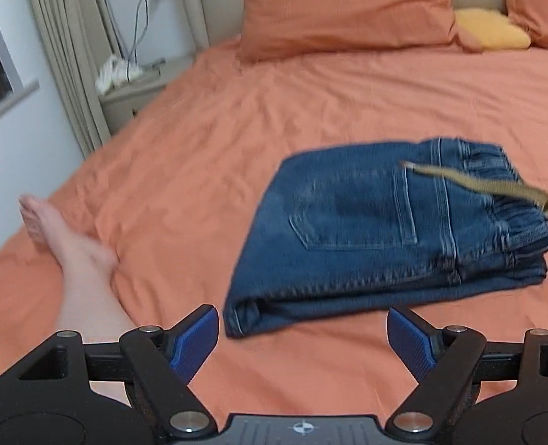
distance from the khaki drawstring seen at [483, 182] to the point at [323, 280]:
214 mm
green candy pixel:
not in this picture
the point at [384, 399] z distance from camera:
276 mm
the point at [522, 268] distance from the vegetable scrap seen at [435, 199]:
not in this picture
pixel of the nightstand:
[132, 94]
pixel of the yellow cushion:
[494, 27]
